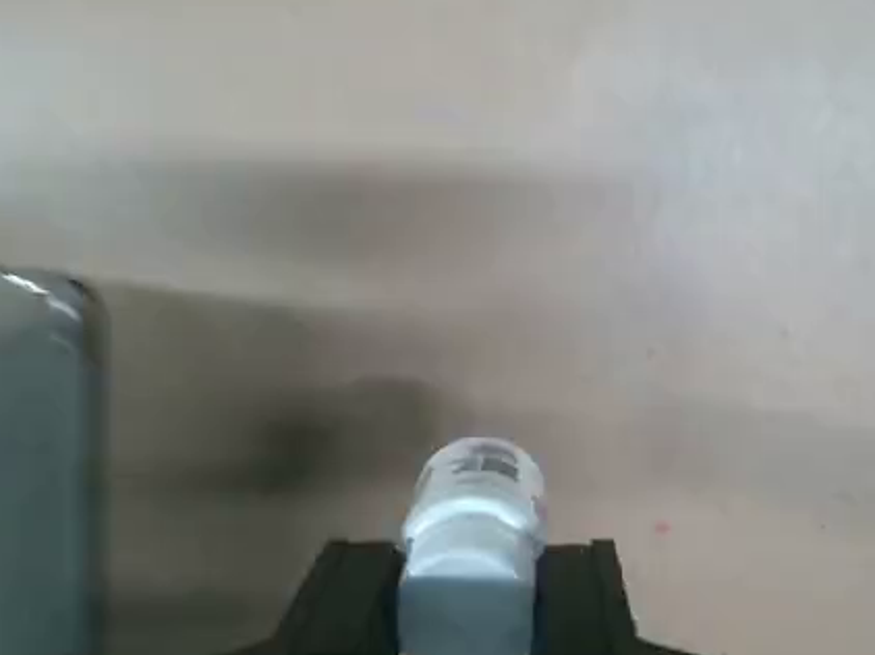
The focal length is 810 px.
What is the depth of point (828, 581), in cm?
27.4
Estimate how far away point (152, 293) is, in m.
0.26
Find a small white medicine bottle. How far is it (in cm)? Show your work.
Location: (467, 537)
Edges: (405, 556), (533, 564)
Apparent size = sqrt((533 - 405)^2 + (564 - 556)^2) = 128 px
Actual size: about 2.1 cm
Distance = focal length * actual size / apparent size = 810 * 2.1 / 128 = 13.3 cm
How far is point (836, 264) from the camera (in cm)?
25.4
